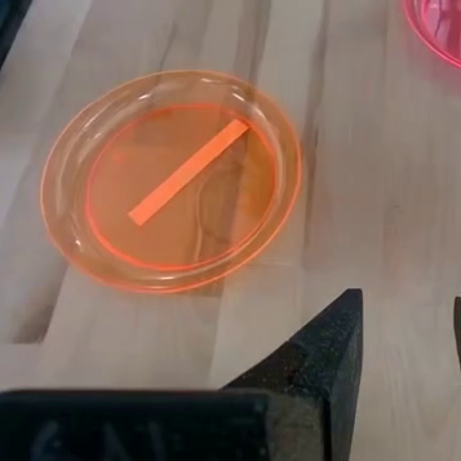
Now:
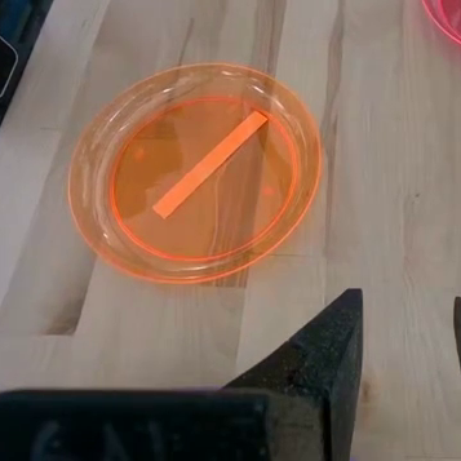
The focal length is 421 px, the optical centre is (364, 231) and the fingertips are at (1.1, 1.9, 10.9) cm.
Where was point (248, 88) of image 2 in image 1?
[229, 96]
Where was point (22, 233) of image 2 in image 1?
out of view
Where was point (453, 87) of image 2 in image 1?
[436, 100]
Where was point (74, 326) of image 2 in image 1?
[42, 334]
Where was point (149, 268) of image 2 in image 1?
[123, 276]
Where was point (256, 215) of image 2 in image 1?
[234, 224]
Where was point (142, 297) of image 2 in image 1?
[115, 306]
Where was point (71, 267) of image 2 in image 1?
[41, 275]
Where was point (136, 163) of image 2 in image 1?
[112, 169]
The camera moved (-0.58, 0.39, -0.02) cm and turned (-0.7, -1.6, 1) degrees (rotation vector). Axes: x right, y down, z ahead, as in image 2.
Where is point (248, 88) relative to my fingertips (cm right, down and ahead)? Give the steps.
In image 1: (229, 96)
Lens distortion: small
Corrected for the turn = (229, 96) rotated by (0.7, 1.6, -1) degrees = (239, 94)
Disparity in x = 239 − 248 = -9 px, too small to triangulate
Depth by eye ≈ 29.8 cm
Right of the camera = (x − centre x) × depth / focal length = (248 − 364) × 29.8 / 421 = -8.2 cm
Down from the camera = (y − centre y) × depth / focal length = (88 − 231) × 29.8 / 421 = -10.1 cm
Offset = (right, down, depth) − fingertips = (-8.2, -10.1, 29.8) − (1.1, 1.9, 10.9) = (-9.3, -12.0, 18.9) cm
Would closing now pinch that exact spot? no
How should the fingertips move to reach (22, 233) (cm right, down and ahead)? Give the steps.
In image 1: out of view, so can't triangulate
Depth by eye ≈ 25.7 cm
Right of the camera ≈ -21.2 cm
Down from the camera ≈ 0.1 cm
Offset = (right, down, depth) − fingertips = (-21.2, 0.1, 25.7) − (1.1, 1.9, 10.9) = (-22.3, -1.8, 14.8) cm
Would closing now pinch that exact spot? no
